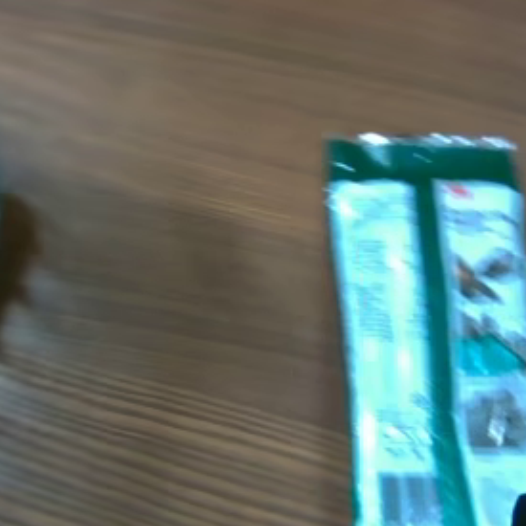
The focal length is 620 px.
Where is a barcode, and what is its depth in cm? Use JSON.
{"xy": [406, 490], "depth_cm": 34.8}
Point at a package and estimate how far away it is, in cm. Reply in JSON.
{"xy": [456, 448], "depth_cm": 36.1}
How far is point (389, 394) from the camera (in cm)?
36.7
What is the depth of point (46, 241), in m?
0.401
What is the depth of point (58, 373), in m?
0.372
